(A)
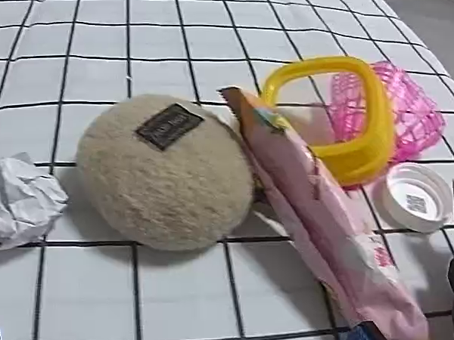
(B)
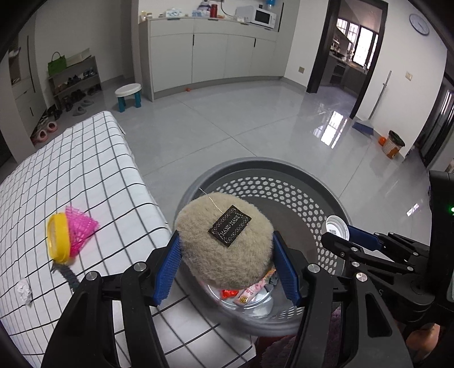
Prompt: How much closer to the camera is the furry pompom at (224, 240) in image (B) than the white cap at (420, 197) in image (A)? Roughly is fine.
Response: 5 in

